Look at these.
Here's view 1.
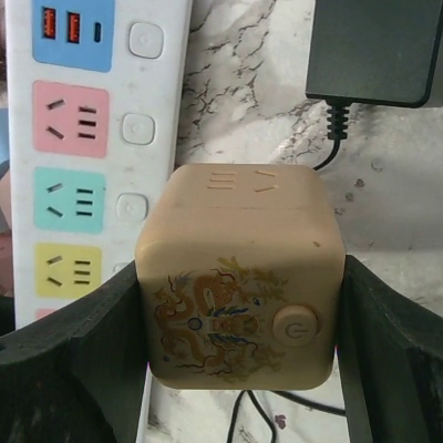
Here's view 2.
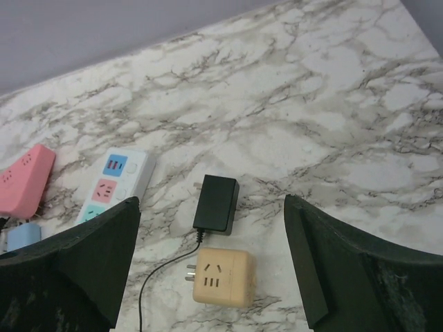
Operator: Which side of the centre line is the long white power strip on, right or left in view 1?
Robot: left
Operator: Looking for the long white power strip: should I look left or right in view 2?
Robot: left
